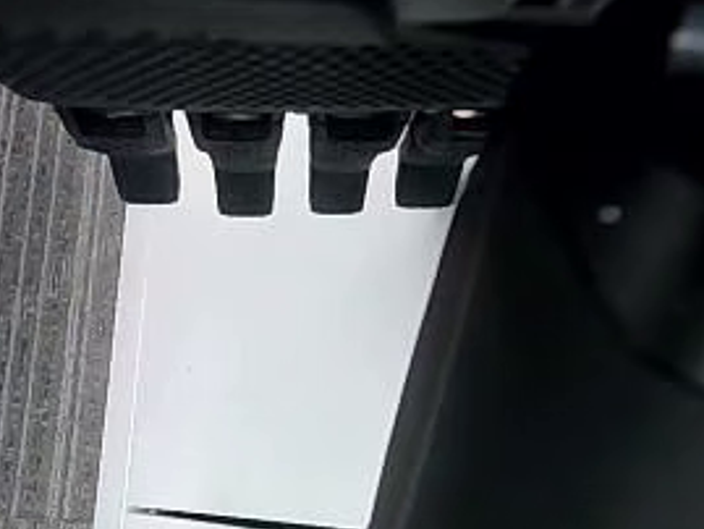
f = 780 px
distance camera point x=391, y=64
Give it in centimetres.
Approx. 6.7 cm.
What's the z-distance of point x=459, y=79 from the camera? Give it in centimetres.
Approx. 6.9 cm.
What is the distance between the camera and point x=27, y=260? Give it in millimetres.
Approx. 569 mm.
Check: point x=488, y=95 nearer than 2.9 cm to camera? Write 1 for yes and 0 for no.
0
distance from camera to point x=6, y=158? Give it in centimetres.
Approx. 57.7 cm.
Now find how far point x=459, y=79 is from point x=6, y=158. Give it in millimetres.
Approx. 579 mm.
